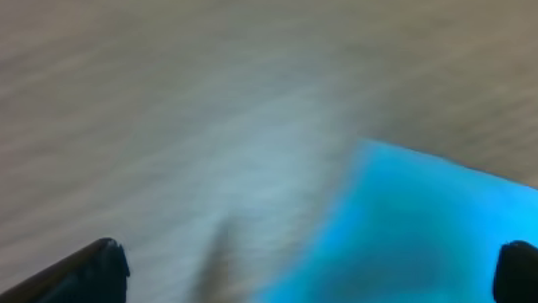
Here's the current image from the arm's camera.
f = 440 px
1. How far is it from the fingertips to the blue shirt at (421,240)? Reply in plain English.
The blue shirt at (421,240) lies roughly 7.6 centimetres from the fingertips.
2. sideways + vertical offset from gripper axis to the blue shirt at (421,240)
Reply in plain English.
To center the blue shirt at (421,240) on the tool axis, the gripper moves 4.0 centimetres to the right and 3.9 centimetres down.
